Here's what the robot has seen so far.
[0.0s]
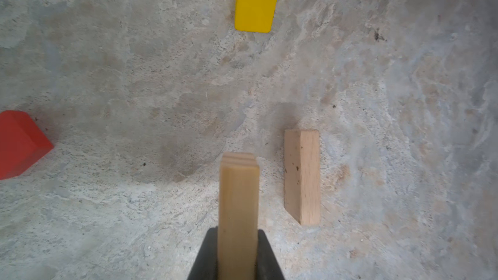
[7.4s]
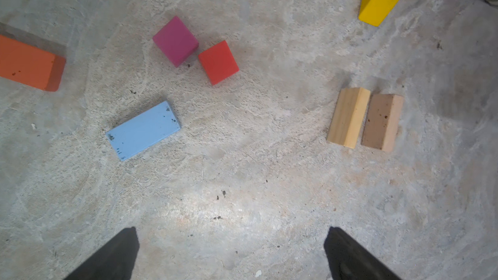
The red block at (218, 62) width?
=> about 3 cm
